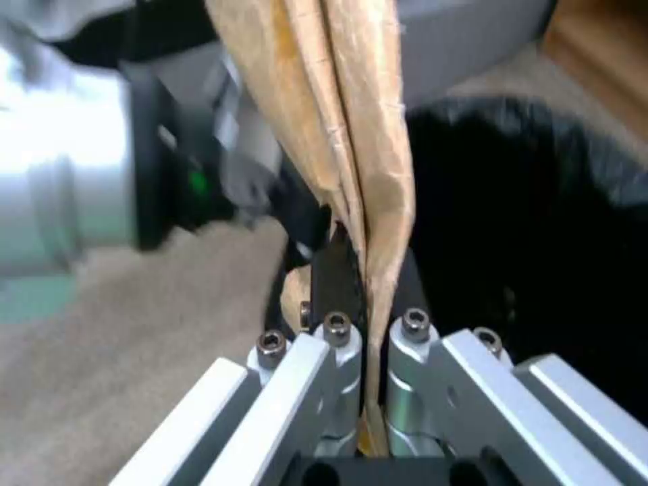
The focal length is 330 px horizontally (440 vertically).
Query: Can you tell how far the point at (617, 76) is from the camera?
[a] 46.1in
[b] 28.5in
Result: b
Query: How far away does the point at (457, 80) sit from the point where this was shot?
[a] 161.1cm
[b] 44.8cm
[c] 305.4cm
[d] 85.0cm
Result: d
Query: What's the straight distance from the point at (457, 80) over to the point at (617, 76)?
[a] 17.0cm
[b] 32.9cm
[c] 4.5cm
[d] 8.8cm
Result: b
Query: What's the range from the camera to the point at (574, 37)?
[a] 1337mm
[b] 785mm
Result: b
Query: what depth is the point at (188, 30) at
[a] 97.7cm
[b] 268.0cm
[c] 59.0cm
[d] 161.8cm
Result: c
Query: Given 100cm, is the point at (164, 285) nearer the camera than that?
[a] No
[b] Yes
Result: b
